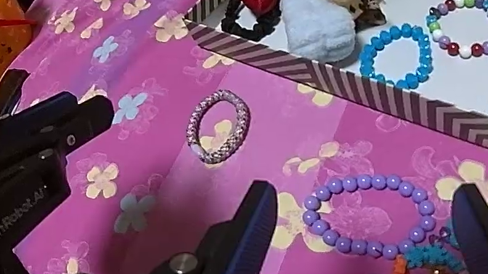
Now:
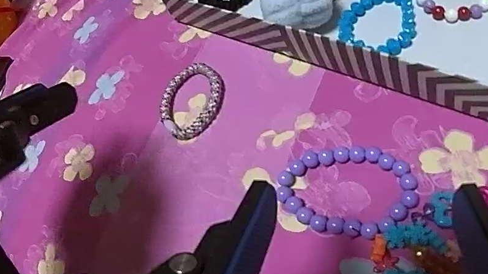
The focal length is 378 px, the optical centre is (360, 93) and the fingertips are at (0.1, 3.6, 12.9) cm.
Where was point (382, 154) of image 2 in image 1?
[402, 182]
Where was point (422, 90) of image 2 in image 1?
[439, 123]
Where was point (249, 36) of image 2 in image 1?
[274, 66]
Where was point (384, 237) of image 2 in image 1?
[405, 258]
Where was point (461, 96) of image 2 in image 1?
[475, 129]
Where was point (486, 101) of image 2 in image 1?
out of view
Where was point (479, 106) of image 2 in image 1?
out of view
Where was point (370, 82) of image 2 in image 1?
[390, 114]
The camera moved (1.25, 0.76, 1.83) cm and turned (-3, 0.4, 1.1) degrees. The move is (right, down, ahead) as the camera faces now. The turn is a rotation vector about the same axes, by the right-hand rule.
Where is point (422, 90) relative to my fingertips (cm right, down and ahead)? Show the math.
Same point in image 1: (439, 123)
Lens distortion: too large to triangulate
Depth by eye ≈ 21.8 cm
Right of the camera = (x - centre x) · depth / focal length = (422 - 360) · 21.8 / 378 = 3.6 cm
Down from the camera = (y - centre y) · depth / focal length = (90 - 93) · 21.8 / 378 = -0.2 cm
From the fingertips = (right, down, depth) - fingertips = (3.6, -0.2, 21.8) - (0.1, 3.6, 12.9) = (3.5, -3.8, 8.9) cm
Is that point where the fingertips would close? no
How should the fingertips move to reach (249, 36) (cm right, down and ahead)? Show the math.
Same point in image 1: (274, 66)
Lens distortion: too large to triangulate
Depth by eye ≈ 26.8 cm
Right of the camera ≈ -8.2 cm
Down from the camera ≈ -4.2 cm
From the fingertips = (right, down, depth) - fingertips = (-8.2, -4.2, 26.8) - (0.1, 3.6, 12.9) = (-8.3, -7.8, 13.9) cm
Is that point where the fingertips would close? no
